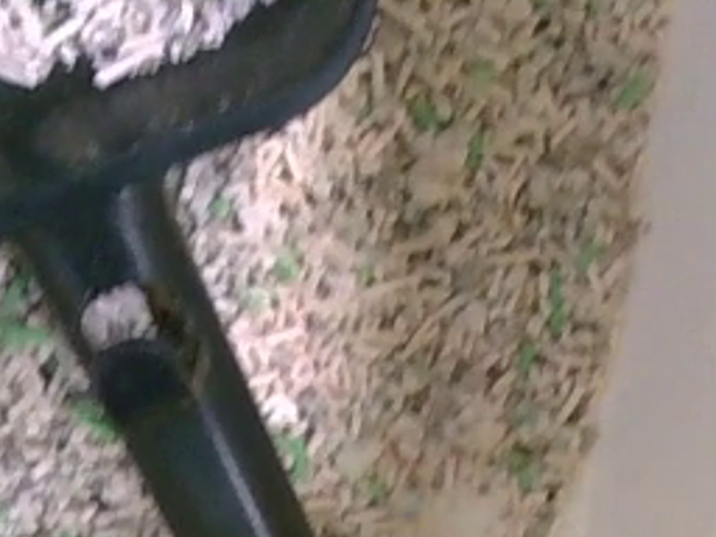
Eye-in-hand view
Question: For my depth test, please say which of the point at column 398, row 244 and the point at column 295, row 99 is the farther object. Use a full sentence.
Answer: Of the pair the point at column 398, row 244 and the point at column 295, row 99, the one farther out is the point at column 398, row 244.

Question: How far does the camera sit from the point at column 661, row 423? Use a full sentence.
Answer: The point at column 661, row 423 is at a depth of 197 mm.

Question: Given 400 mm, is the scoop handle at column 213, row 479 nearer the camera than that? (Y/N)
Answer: Y.

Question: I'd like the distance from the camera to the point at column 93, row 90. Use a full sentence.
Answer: The depth of the point at column 93, row 90 is 167 mm.

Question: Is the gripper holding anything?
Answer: No gripper fingers are clearly visible, so it can't be told whether it is holding anything.

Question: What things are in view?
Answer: A dark scoop, loose tan and green pellets, and a pale smooth edge

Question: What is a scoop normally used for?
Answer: Picking up and moving loose material

